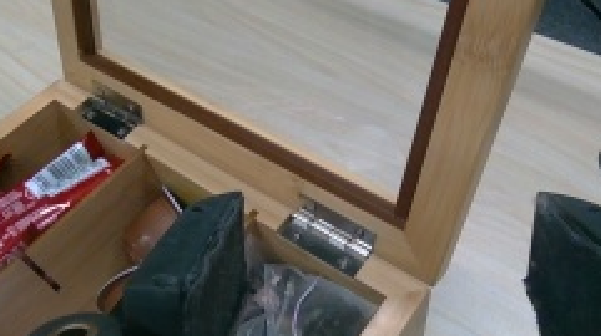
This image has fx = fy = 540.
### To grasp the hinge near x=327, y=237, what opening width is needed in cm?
Looks like 1.9 cm.

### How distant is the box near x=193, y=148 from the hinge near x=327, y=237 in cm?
About 8.1 cm, straight-line.

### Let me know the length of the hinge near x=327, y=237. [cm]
It's 3.6 cm long.

